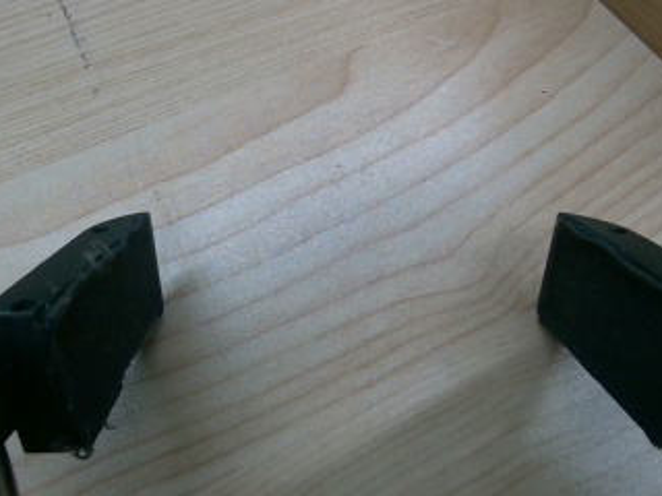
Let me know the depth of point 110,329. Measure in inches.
2.8

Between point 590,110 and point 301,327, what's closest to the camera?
point 301,327

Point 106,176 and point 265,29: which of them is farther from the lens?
point 265,29

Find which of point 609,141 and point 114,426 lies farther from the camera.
point 609,141

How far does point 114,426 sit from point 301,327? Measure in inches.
1.7

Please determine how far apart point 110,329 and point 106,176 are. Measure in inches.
2.1

